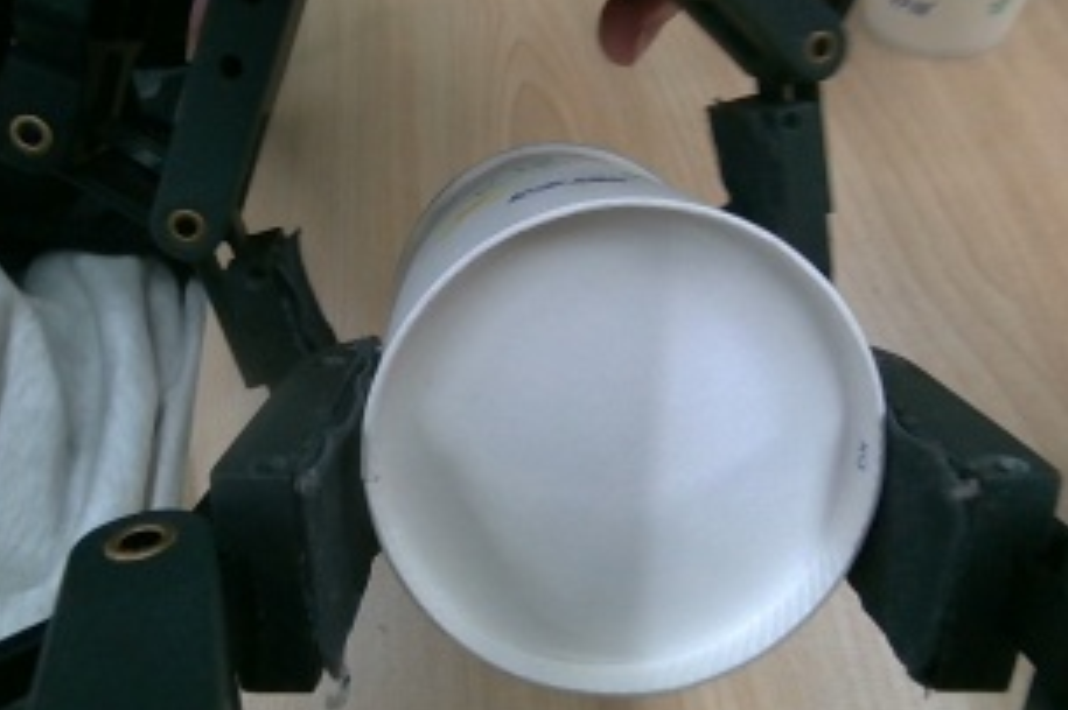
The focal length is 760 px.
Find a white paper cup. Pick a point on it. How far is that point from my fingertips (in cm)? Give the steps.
Where the fingertips would meet: pixel (593, 410), depth ≈ 11.2 cm
White paper cup: pixel (625, 403), depth ≈ 8.0 cm
Forward = object depth − fingertip depth = 8.0 − 11.2 = -3.2 cm
Right of the fingertips ≈ 0.1 cm
Down from the fingertips ≈ -0.3 cm
Straight-line distance = √(forward² + right² + down²) = √((-3.2)² + 0.1² + (-0.3)²) = 3.2 cm
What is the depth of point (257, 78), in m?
0.11
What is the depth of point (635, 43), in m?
0.15
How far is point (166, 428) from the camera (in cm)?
25.0
